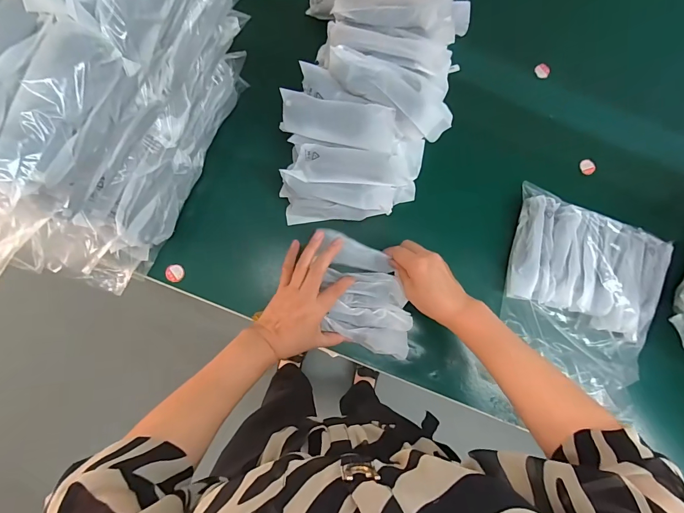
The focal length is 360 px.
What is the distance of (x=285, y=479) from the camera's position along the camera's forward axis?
24.9cm

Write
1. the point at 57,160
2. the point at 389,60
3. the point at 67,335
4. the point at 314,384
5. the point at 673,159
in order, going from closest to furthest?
the point at 57,160
the point at 389,60
the point at 673,159
the point at 314,384
the point at 67,335

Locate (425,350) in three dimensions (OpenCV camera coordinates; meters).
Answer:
(0.126, 0.141, 0.542)

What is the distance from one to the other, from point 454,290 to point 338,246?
154 millimetres

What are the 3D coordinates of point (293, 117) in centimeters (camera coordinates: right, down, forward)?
(-6.4, -18.3, 47.6)

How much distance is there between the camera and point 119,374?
68.28 inches

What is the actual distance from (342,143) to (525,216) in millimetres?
290

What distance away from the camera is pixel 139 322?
175.7 cm

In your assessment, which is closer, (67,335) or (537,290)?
(537,290)

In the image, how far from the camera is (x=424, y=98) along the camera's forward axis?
1.470 feet

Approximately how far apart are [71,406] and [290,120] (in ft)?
5.870

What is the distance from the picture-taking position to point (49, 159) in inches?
9.66

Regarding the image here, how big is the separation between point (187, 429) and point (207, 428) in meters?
0.024

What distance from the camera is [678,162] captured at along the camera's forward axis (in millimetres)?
596

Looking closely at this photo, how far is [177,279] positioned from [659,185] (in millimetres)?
782

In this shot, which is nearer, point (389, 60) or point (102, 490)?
point (102, 490)

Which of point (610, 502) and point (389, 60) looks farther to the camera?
point (389, 60)

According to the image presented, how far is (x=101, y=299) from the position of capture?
1636 millimetres

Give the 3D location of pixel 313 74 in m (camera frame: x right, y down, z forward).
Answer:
(-0.036, -0.231, 0.458)

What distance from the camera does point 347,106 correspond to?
45.8 cm

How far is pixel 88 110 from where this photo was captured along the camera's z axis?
26.0 centimetres

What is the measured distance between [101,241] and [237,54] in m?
0.281

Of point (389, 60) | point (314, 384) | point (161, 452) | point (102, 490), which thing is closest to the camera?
point (102, 490)
